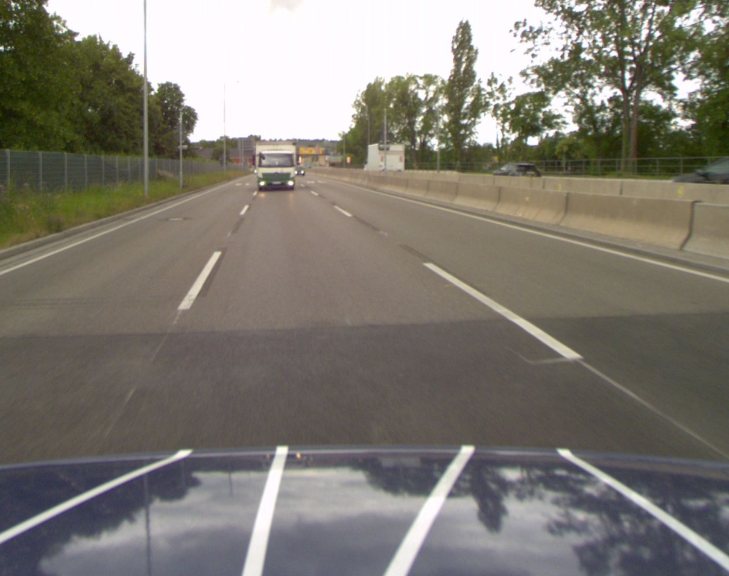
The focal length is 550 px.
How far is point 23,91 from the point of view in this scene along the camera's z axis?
2159 cm

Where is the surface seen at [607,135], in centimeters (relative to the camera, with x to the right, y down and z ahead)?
(1927, -1254, 4622)

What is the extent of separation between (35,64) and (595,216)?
79.8 ft

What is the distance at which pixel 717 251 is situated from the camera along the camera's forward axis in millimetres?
8421

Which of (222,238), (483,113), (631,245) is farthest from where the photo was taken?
(483,113)

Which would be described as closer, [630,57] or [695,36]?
[695,36]

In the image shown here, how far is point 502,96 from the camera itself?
211 feet

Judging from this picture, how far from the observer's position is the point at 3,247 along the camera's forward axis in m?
9.71

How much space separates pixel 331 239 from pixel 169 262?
3040mm

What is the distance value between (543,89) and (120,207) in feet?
132

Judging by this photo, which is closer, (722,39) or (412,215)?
(412,215)

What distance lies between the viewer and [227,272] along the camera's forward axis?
844 centimetres

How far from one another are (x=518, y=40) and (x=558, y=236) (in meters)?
39.8

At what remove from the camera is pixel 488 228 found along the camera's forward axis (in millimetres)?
12041

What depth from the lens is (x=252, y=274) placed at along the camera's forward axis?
8.33m

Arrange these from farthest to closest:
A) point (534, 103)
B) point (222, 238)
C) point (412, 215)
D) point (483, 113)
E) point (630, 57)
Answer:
point (483, 113)
point (534, 103)
point (630, 57)
point (412, 215)
point (222, 238)

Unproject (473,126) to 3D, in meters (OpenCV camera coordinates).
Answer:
(14.77, -22.51, 76.62)

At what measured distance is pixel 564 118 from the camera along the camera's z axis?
56908 mm

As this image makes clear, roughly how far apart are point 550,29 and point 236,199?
3209cm

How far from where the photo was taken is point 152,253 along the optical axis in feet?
34.2

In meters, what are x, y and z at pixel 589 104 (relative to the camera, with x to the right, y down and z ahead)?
(17.80, -14.99, 45.37)

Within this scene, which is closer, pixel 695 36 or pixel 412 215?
pixel 412 215

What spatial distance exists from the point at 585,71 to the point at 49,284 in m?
47.4
